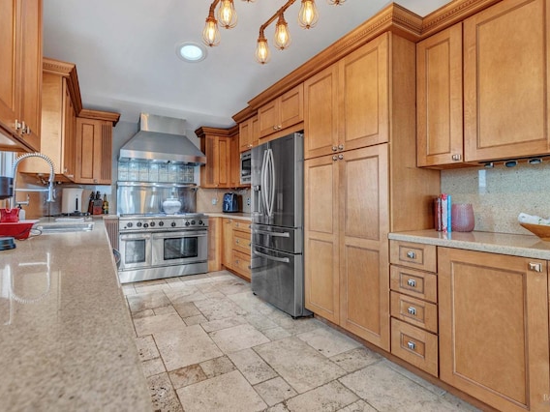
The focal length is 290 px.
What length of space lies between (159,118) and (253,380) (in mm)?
4081

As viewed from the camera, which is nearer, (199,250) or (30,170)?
(30,170)

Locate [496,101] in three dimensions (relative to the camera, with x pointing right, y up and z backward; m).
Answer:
(1.32, 0.63, -1.78)

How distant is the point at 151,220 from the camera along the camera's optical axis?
396cm

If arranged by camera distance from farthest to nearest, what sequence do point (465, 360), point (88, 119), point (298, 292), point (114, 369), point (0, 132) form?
point (88, 119)
point (298, 292)
point (465, 360)
point (0, 132)
point (114, 369)

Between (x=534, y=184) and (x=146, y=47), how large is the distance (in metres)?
3.33

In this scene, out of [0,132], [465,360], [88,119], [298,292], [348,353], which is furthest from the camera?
[88,119]

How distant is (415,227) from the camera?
7.07 ft

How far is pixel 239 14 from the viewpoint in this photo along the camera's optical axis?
8.05 ft

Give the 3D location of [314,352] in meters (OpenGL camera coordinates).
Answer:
(0.28, -1.06, -2.13)

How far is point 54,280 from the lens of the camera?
0.71 meters

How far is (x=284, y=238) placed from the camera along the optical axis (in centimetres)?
285

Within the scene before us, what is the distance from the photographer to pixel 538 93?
162 centimetres

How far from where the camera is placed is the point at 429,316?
178cm

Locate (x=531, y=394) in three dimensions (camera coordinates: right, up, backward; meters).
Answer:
(1.16, -0.86, -1.36)

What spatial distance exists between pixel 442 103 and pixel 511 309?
1.35 metres

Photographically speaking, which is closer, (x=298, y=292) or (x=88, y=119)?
(x=298, y=292)

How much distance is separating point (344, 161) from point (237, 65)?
1.78 m

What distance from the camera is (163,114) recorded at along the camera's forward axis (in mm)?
4543

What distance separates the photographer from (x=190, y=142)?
4.73 meters

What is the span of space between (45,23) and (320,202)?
2.75m

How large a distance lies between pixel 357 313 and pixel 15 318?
2.13 meters

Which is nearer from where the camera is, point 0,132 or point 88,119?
point 0,132
